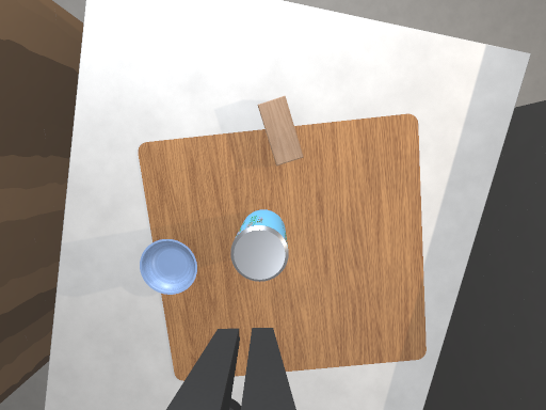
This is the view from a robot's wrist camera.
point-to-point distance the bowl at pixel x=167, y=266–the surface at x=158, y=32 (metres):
0.340
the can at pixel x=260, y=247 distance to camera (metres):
0.332
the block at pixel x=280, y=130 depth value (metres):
0.403
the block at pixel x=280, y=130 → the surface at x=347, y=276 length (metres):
0.244
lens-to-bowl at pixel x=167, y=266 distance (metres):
0.459
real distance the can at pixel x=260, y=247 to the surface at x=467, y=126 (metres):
0.353
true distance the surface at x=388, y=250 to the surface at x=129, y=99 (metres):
0.447
